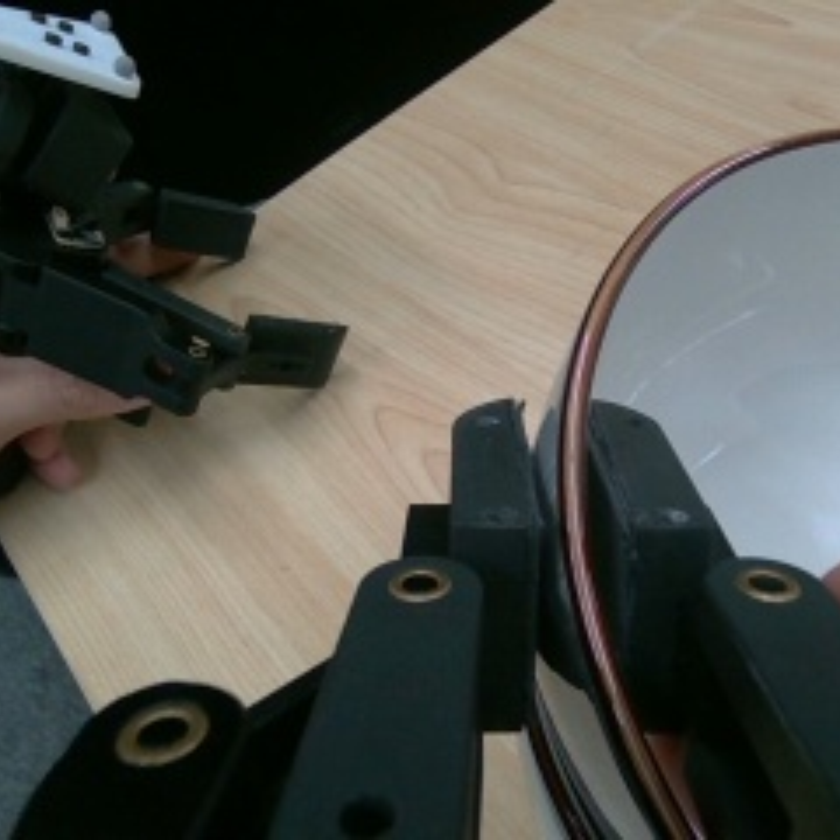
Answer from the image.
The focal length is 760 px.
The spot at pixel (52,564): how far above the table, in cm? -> 0.0 cm
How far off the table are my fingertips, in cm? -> 11.0 cm
